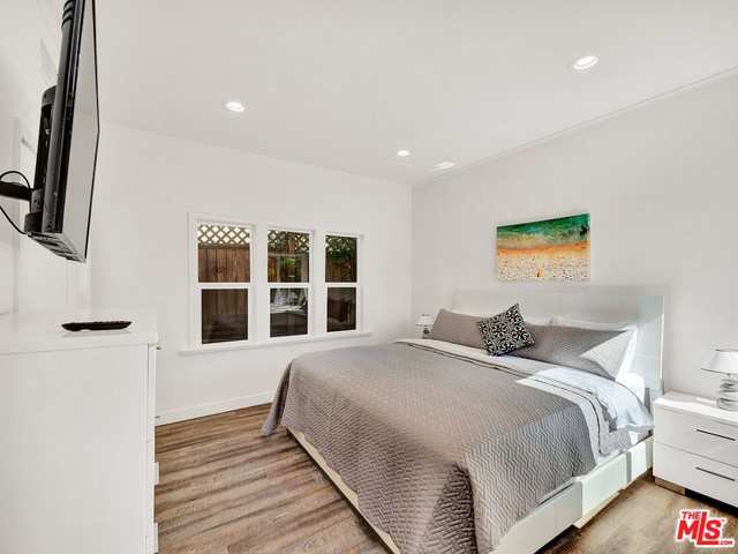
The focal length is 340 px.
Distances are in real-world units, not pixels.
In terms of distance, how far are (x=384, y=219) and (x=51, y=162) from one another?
3861 mm

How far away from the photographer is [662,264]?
2.51m

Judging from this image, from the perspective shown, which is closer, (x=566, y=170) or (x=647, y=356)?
(x=647, y=356)

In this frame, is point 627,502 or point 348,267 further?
point 348,267

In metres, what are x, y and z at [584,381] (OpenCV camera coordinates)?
(1.37, 0.67, 2.17)

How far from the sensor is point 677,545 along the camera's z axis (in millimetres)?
1700

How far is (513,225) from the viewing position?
3.46m

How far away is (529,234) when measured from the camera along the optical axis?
332 cm

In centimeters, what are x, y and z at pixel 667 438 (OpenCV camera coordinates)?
(190, 102, 216)

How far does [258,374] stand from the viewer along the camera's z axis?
3.62m

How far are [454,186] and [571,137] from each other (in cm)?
136

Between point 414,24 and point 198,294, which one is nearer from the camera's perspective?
point 414,24

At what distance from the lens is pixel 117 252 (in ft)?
9.61

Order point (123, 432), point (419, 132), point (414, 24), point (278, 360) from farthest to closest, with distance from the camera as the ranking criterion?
point (278, 360)
point (419, 132)
point (414, 24)
point (123, 432)

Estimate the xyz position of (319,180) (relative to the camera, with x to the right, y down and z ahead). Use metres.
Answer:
(-0.58, -1.13, 3.99)

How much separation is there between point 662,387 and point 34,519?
340 centimetres

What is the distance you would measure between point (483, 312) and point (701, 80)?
2.40 meters

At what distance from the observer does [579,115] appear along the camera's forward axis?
2744mm

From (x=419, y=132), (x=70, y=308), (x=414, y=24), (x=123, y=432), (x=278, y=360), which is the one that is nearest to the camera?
(x=123, y=432)

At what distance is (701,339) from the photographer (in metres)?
2.33

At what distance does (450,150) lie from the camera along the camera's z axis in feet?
11.4

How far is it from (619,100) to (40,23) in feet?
11.6

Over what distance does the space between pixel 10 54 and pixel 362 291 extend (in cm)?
348
